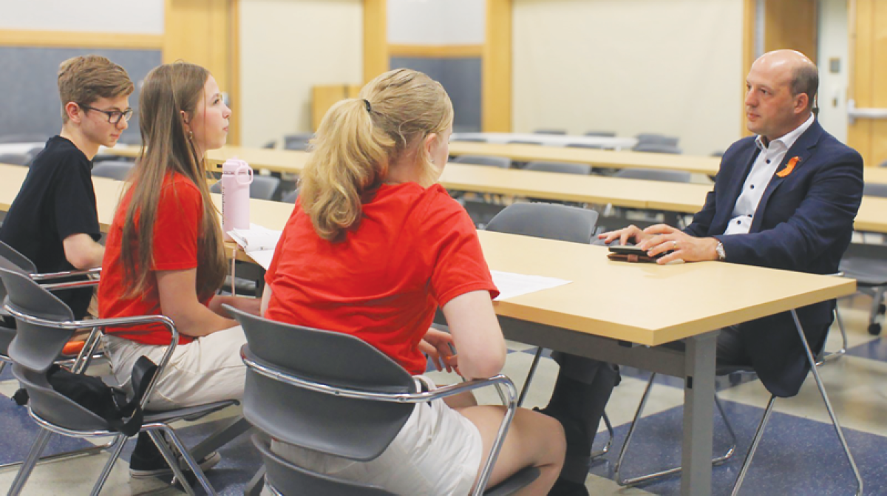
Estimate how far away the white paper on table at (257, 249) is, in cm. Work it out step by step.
Endpoints: (227, 233), (274, 250)
Actual size ~ 14.5 cm
Size in the image = sqrt((274 - 227)**2 + (250 - 233)**2) = 50 px
Focal length ~ 950 px
Depth = focal length * actual size / size in the image = 950 * 14.5 / 50 = 275.5 cm
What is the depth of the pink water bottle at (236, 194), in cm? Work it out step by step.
Endpoints: (230, 159), (230, 239)
Actual size ~ 25.4 cm
Size in the image = 239 - 159 = 80 px
Depth = focal length * actual size / size in the image = 950 * 25.4 / 80 = 301.6 cm
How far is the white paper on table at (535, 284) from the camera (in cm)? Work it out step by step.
Endpoints: (490, 272), (570, 282)
Actual size ~ 19.1 cm
Size in the image = sqrt((570 - 490)**2 + (282 - 272)**2) = 81 px
Depth = focal length * actual size / size in the image = 950 * 19.1 / 81 = 224.0 cm
